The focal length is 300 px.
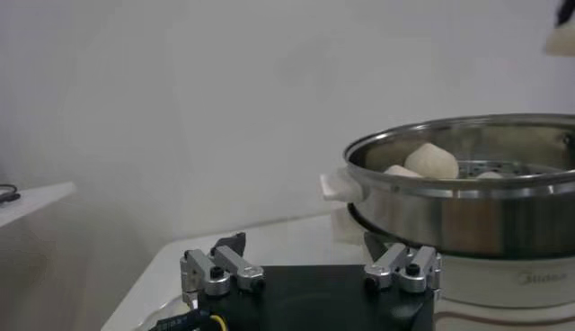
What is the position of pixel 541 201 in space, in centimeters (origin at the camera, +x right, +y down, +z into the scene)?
(19.5, 2.5, 22.6)

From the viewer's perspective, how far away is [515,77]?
67.4 cm

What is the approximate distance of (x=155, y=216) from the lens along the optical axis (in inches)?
28.57

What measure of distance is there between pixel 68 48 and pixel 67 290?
1.998 ft

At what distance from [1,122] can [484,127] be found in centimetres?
95.3

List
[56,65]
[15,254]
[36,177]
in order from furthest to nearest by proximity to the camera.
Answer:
[15,254] → [36,177] → [56,65]

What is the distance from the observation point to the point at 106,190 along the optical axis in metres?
0.701

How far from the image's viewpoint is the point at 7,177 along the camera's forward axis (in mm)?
677

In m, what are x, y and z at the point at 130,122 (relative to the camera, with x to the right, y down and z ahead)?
(-0.359, -0.102, 0.660)

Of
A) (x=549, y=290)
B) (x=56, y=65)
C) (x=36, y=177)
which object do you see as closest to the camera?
(x=549, y=290)

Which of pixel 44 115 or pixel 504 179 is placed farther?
pixel 44 115

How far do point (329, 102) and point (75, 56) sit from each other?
0.552 m

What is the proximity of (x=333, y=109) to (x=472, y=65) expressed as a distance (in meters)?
0.327

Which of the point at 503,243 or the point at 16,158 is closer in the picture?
the point at 503,243

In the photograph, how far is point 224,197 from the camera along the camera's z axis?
2.365 feet

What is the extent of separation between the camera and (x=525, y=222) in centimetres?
23.3

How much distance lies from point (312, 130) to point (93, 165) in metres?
0.515

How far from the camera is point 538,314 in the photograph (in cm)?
26.4

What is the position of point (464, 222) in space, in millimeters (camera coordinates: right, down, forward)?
(148, 46, 248)

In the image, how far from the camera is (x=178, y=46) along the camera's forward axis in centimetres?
62.1

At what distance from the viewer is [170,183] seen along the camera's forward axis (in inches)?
27.72

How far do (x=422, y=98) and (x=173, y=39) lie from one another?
0.564 metres
